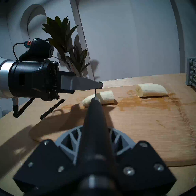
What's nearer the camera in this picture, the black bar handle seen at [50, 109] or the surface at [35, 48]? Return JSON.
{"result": "surface at [35, 48]"}

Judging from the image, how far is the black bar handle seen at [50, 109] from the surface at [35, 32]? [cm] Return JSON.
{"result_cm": 228.9}

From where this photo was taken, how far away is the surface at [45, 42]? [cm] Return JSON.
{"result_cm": 16.4}

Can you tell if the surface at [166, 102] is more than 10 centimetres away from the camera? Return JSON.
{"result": true}

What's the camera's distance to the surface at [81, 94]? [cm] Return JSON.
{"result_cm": 35.7}

